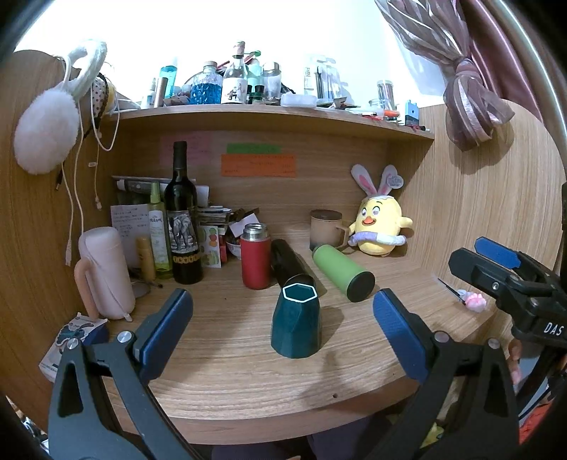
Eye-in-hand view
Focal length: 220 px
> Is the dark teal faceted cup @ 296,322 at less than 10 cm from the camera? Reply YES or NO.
NO
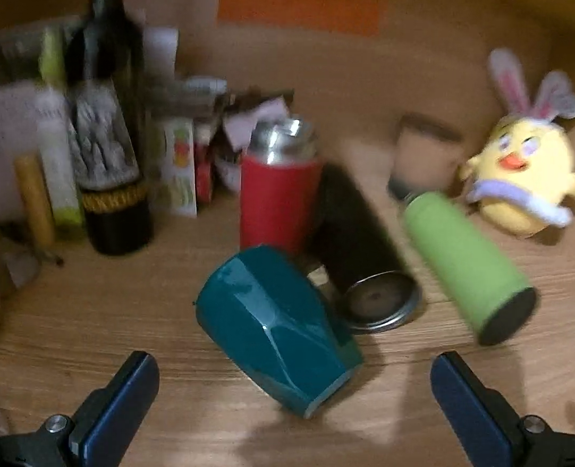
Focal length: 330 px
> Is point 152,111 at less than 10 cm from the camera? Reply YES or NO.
NO
